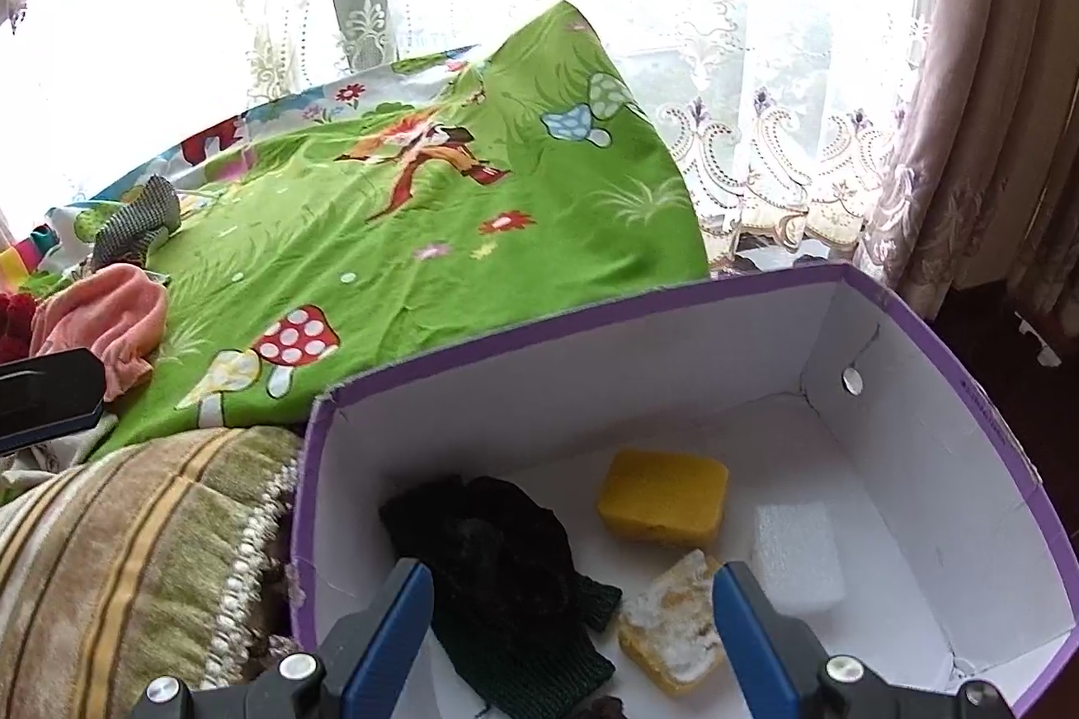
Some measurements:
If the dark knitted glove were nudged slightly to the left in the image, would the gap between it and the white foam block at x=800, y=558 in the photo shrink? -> no
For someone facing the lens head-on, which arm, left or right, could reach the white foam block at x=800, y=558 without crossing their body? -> left
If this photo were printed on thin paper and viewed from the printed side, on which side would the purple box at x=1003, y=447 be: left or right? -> right
